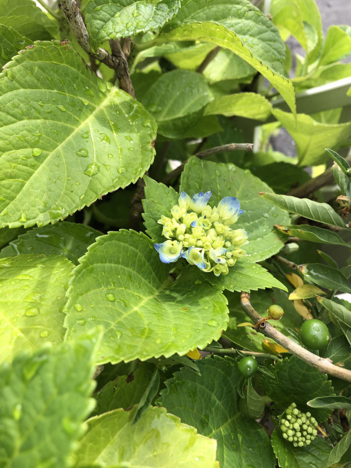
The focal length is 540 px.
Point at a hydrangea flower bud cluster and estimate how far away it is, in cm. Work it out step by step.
Location: (203, 233)
Edges: (162, 229), (247, 238)
Size in pixels = sqrt((247 - 162)^2 + (238 - 229)^2) = 85 px
Physical size: about 4.6 cm
Distance from the camera = focal length * physical size / size in pixels = 540 * 4.6 / 85 = 29.2 cm
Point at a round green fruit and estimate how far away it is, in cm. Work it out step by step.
Location: (314, 334)
Edges: (304, 322), (325, 346)
Size in pixels = sqrt((325 - 304)^2 + (346 - 322)^2) = 32 px
Physical size: about 1.6 cm
Distance from the camera = focal length * physical size / size in pixels = 540 * 1.6 / 32 = 27.0 cm
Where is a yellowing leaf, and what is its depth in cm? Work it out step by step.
Location: (306, 292)
Edges: (289, 296), (323, 291)
Size in pixels = sqrt((323 - 289)^2 + (296 - 291)^2) = 34 px
Physical size: about 2.0 cm
Distance from the camera = focal length * physical size / size in pixels = 540 * 2.0 / 34 = 31.8 cm
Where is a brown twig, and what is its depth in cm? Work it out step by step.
Location: (207, 154)
Edges: (162, 180), (252, 143)
Size in pixels = sqrt((252 - 162)^2 + (180 - 143)^2) = 97 px
Physical size: about 6.0 cm
Distance from the camera = focal length * physical size / size in pixels = 540 * 6.0 / 97 = 33.4 cm
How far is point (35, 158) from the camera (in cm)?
27.7
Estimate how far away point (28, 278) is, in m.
0.277
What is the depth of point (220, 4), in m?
0.327
